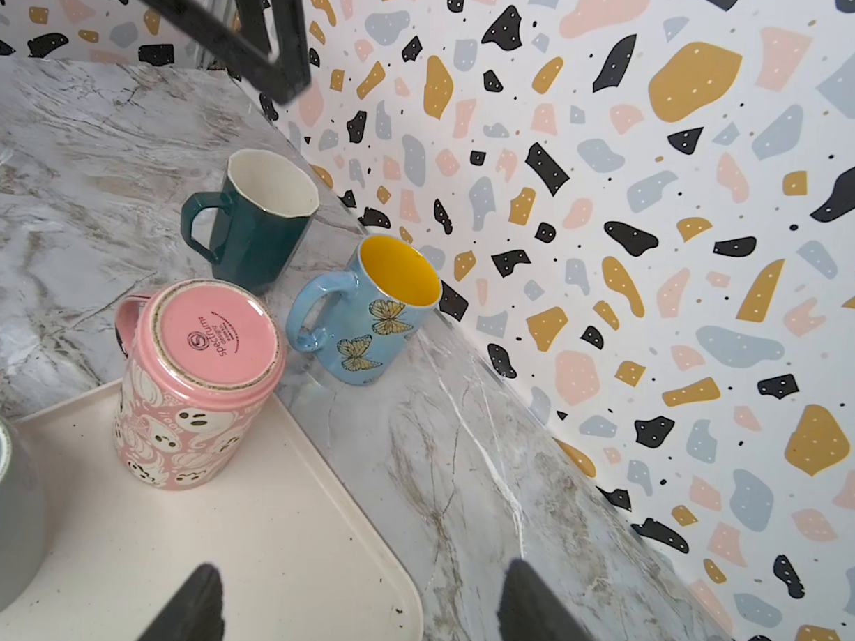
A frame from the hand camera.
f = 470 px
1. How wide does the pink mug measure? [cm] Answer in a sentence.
Side to side, the width of the pink mug is about 8.6 cm.
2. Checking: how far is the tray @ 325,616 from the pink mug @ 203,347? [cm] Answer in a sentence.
Measured in 3D, the distance from the tray @ 325,616 to the pink mug @ 203,347 is 19.3 cm.
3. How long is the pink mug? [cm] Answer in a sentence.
A ruler laid along the pink mug would read about 13.4 cm.
